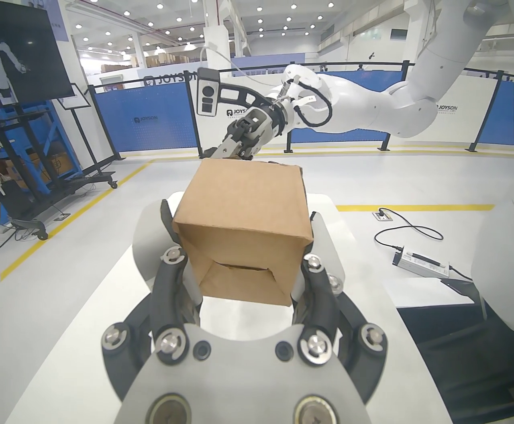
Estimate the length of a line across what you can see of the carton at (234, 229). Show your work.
Physical size ≈ 7.4 cm
Edges: (172, 222), (312, 238)
Size in the image = √((312 - 172)² + (238 - 222)²) = 141 px
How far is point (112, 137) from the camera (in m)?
3.098
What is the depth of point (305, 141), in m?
2.970
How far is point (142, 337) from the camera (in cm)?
7.2
